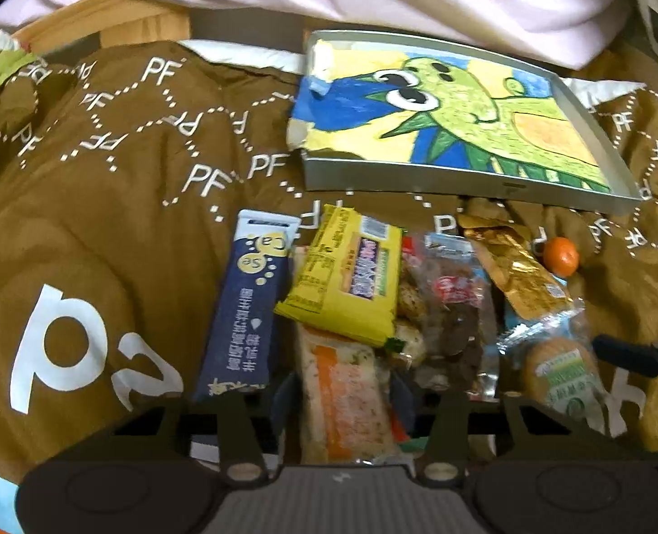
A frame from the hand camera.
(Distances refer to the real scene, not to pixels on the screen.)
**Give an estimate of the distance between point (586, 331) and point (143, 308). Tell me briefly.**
The distance from point (586, 331) to point (143, 308) is 0.255 meters.

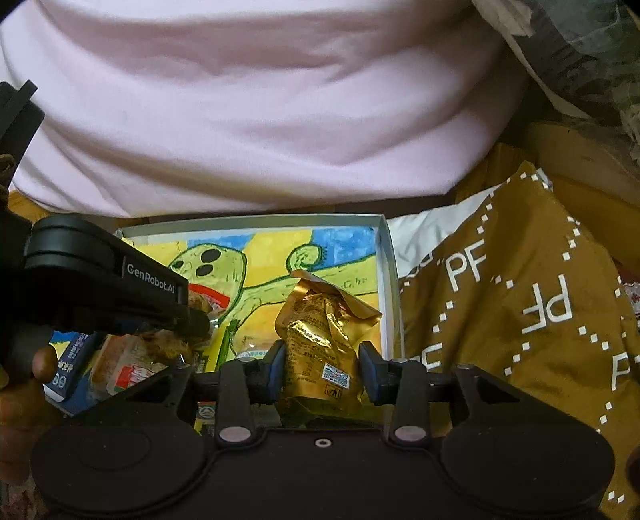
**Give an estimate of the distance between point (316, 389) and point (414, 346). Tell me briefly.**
The distance from point (316, 389) to point (414, 346) is 0.094 meters.

